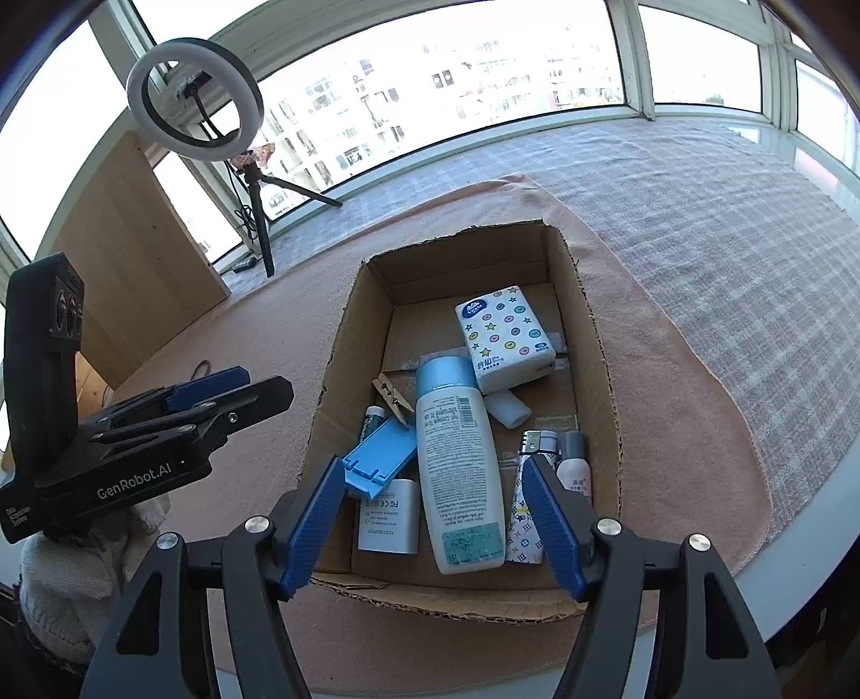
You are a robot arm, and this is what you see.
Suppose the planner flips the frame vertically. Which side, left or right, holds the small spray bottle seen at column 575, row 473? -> Right
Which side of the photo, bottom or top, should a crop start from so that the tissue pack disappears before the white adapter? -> Top
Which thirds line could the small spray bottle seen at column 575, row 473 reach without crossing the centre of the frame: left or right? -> Right
